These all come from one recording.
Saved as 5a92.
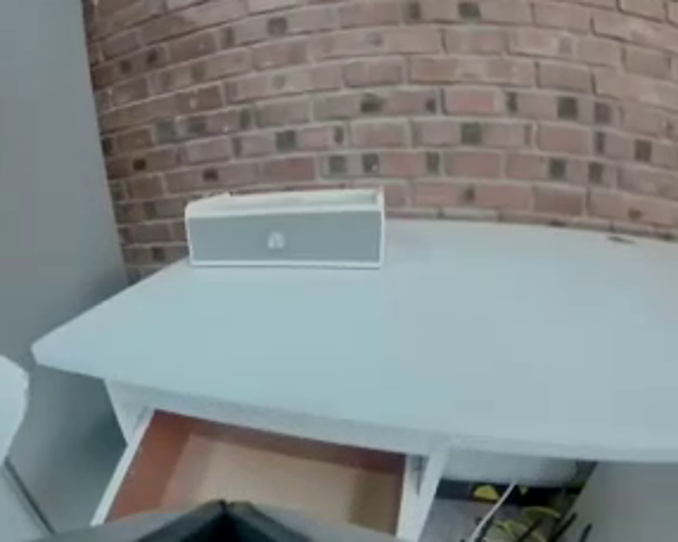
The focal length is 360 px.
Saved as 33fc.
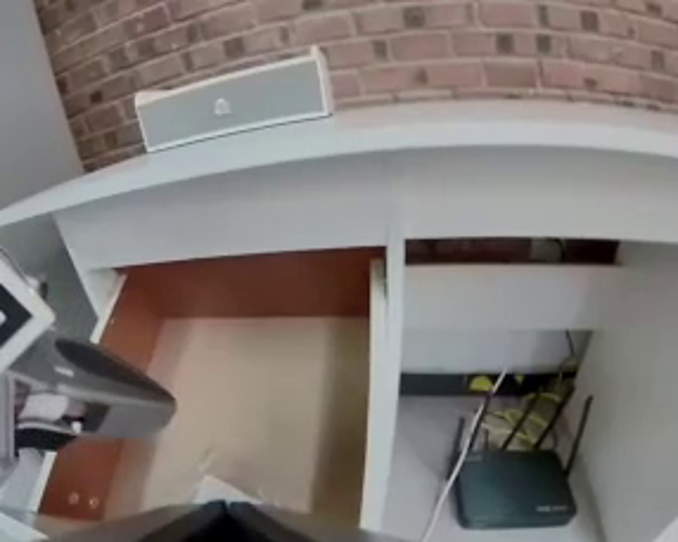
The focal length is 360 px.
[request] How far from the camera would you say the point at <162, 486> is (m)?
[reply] approximately 0.298 m
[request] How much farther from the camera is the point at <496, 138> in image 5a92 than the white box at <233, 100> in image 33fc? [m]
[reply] 0.295 m
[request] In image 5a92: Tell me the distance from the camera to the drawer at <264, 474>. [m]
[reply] approximately 0.381 m
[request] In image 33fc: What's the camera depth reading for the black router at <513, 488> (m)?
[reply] approximately 0.713 m
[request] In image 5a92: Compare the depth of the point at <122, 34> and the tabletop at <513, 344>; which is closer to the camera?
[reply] the tabletop at <513, 344>
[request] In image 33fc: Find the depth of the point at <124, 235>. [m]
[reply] approximately 0.289 m
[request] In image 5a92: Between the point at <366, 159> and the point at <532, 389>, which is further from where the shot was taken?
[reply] the point at <366, 159>
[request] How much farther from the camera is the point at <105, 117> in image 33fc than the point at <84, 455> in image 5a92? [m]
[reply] 0.152 m
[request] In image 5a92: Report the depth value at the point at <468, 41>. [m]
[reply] approximately 0.650 m
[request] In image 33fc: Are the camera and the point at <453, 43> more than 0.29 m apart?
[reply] yes
